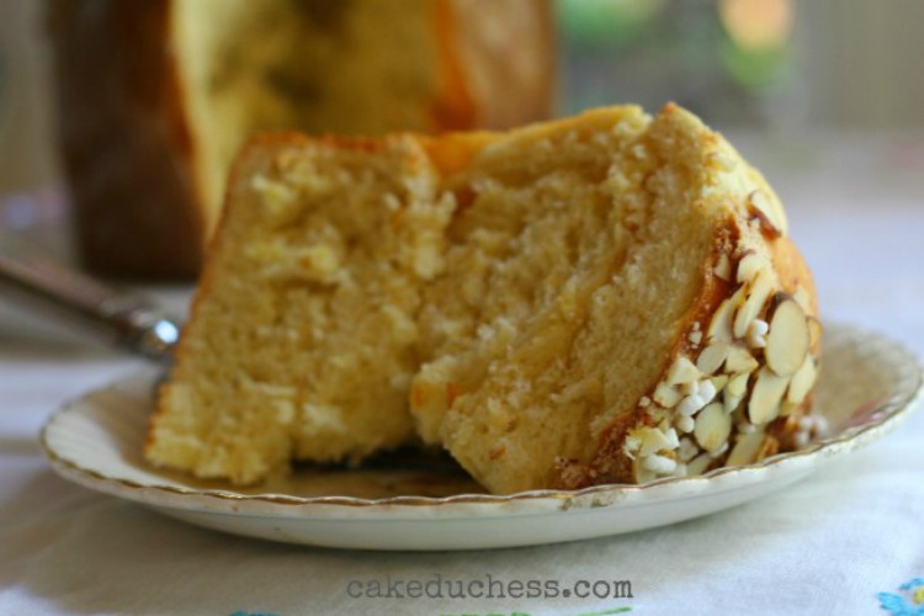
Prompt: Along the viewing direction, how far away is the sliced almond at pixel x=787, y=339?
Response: 15.1 in

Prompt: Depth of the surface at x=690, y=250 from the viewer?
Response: 15.0 in

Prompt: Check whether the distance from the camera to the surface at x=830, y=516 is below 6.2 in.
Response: no

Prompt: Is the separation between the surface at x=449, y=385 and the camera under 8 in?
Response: no

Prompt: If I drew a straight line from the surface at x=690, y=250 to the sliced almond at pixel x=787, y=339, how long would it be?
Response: 1.1 in

